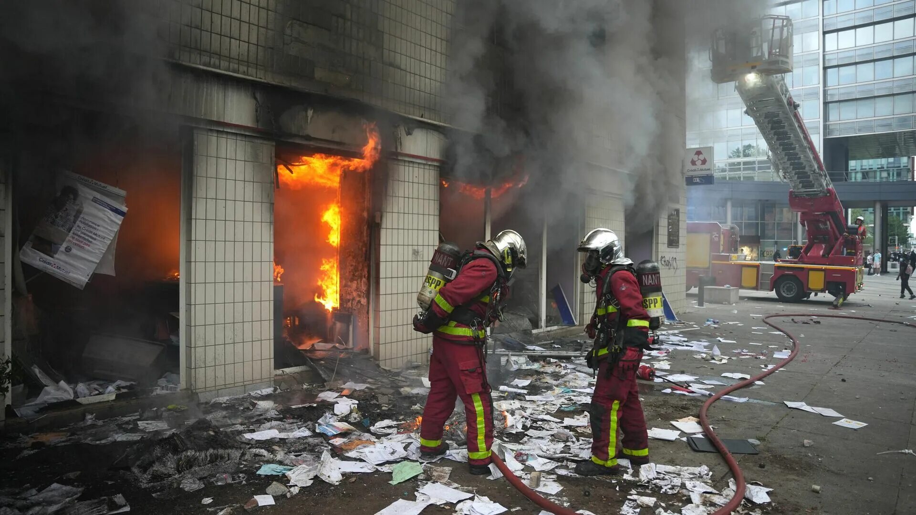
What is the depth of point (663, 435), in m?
4.73
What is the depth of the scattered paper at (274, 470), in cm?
371.3
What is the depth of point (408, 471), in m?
3.76
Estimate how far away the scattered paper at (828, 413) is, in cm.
542.2
